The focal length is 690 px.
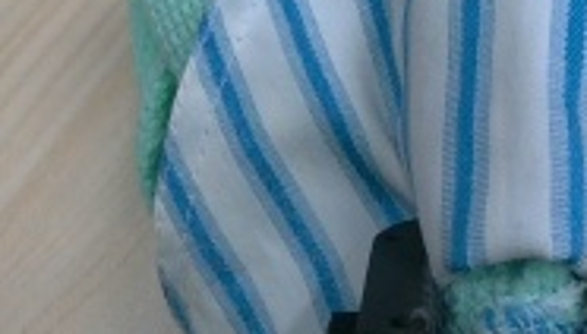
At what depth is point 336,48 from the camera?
10.1cm

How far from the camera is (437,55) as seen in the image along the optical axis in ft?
0.282

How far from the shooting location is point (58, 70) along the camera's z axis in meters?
0.188

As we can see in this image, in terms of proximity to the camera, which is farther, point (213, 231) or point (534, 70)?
point (213, 231)

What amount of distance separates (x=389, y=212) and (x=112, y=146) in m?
0.092

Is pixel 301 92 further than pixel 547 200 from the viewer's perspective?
Yes

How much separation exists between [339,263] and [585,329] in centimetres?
4.0

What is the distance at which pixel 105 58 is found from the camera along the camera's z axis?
18.8 cm

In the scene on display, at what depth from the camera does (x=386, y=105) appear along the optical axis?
0.326 feet

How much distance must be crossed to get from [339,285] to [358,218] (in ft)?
0.035

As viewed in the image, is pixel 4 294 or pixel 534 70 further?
pixel 4 294

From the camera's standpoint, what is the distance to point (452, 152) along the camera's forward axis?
85 mm

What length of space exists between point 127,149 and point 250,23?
0.266 ft

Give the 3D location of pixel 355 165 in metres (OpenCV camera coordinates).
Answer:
(0.010, 0.000, 0.104)

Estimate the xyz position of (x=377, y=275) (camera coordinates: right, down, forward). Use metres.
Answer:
(0.011, 0.014, 0.086)

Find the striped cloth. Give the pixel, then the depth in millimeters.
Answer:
(468, 61), 84 millimeters

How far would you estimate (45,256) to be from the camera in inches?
6.57

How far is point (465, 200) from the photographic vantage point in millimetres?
84
